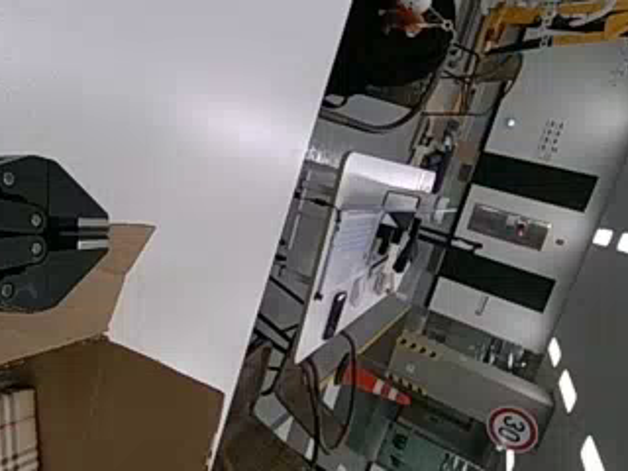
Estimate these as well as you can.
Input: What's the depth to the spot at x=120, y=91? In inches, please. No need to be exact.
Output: 12 inches.
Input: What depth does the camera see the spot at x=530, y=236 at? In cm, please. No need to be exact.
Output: 792 centimetres.
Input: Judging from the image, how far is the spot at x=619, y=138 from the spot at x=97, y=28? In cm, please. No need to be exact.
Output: 883 centimetres.
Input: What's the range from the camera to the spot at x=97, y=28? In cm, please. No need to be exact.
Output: 26 centimetres.
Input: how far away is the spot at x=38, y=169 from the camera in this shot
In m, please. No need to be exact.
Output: 0.14 metres.
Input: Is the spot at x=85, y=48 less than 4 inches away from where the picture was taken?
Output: No.
